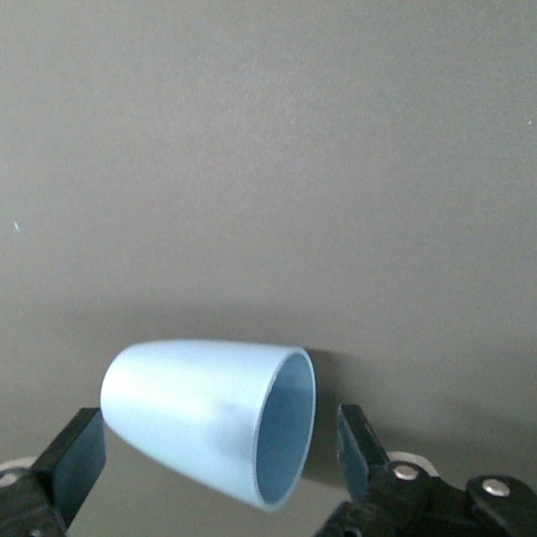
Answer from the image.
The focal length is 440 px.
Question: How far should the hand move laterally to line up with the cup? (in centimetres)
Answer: left 0.2

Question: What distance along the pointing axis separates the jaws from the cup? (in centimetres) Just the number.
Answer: 3.4

